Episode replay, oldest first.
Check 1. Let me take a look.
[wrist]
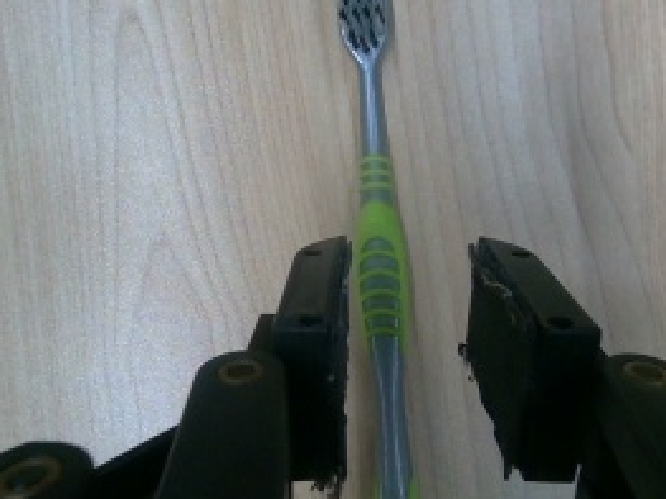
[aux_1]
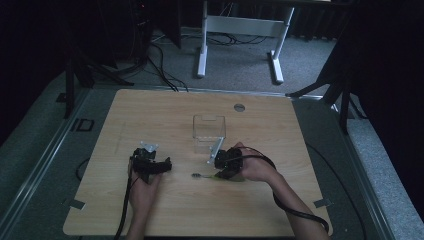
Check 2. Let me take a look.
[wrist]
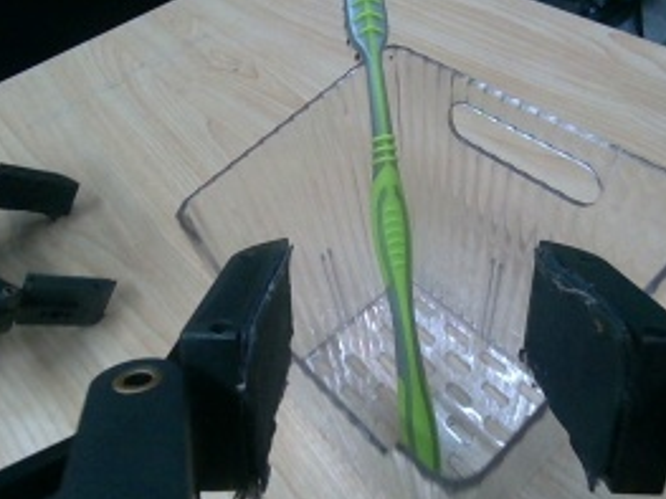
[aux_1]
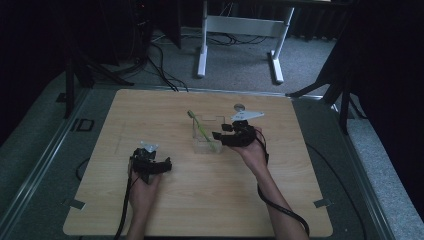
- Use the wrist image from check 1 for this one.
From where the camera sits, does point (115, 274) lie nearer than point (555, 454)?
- no
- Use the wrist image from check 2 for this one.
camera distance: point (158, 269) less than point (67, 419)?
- no
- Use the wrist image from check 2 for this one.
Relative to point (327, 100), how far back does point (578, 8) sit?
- Around 1.374 m, I think.
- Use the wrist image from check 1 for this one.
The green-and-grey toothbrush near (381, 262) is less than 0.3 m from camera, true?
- yes
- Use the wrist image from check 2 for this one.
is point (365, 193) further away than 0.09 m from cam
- yes
